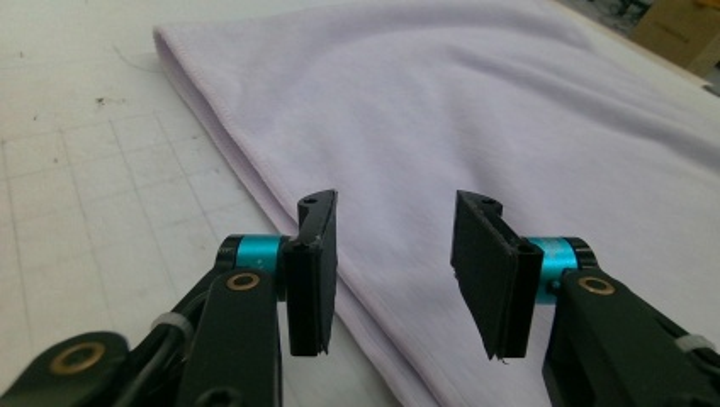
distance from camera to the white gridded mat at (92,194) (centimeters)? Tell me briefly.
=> 14.3 cm from the camera.
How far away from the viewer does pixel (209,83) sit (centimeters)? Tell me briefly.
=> Approximately 19.4 cm.
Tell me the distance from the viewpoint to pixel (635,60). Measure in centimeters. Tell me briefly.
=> Somewhere near 39.8 cm.
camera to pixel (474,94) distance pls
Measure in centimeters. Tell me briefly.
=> Approximately 25.5 cm.
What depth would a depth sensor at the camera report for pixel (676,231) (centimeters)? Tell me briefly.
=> 20.2 cm.
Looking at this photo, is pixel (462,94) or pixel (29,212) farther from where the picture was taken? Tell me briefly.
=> Pixel (462,94) is the more distant one.
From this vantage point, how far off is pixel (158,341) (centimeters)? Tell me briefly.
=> Maybe 6.1 cm.
